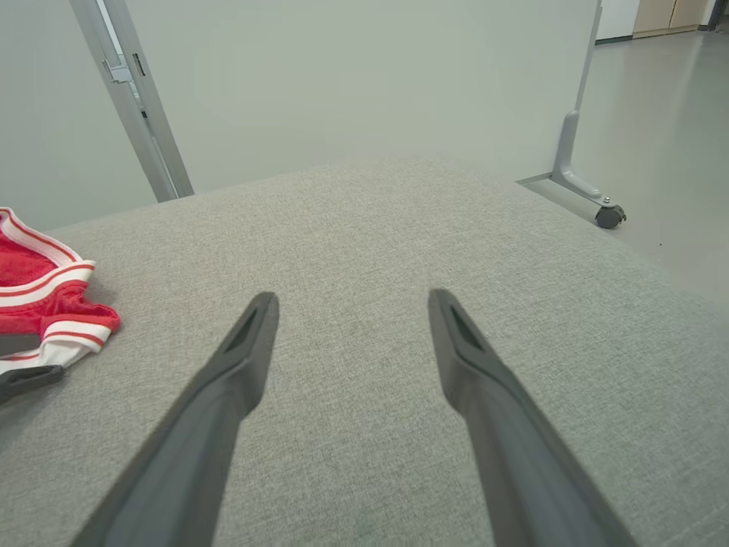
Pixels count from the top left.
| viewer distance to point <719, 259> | 99 cm |
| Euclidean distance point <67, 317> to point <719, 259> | 134 cm |
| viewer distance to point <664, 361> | 22 cm |
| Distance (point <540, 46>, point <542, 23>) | 5 cm |
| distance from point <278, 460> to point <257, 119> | 69 cm |
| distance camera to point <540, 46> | 86 cm |
